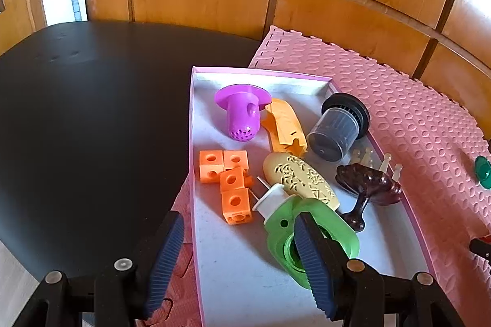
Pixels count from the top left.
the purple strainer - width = 1.9 inches.
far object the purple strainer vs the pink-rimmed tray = The purple strainer.
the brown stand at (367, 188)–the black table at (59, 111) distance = 15.9 inches.
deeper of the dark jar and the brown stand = The dark jar.
